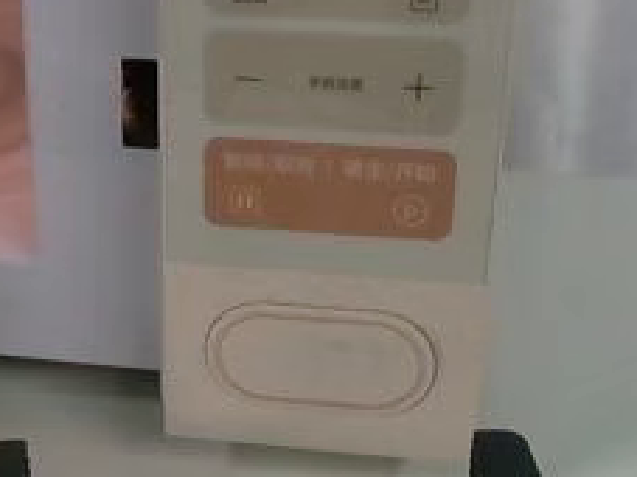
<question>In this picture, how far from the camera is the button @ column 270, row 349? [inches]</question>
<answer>11.0 in</answer>
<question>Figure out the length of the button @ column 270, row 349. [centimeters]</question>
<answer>5.7 cm</answer>
